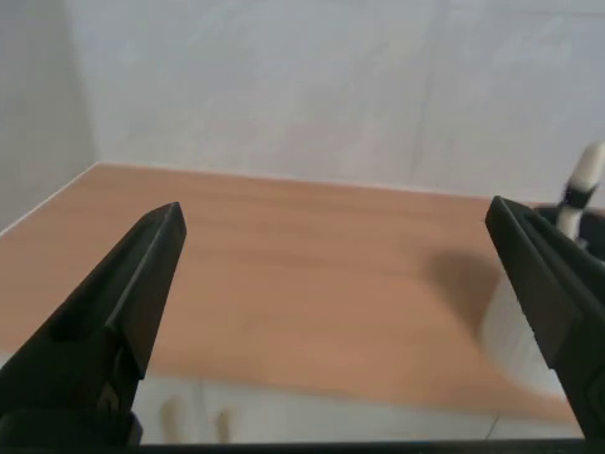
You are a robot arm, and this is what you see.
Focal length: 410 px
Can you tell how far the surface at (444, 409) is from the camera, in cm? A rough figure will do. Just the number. 48
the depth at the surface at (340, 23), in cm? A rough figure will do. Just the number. 82
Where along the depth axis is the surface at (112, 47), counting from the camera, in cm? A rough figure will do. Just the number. 87
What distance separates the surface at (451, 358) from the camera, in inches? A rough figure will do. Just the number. 21
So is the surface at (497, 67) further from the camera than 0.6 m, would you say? yes
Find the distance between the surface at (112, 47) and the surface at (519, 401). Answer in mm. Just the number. 980
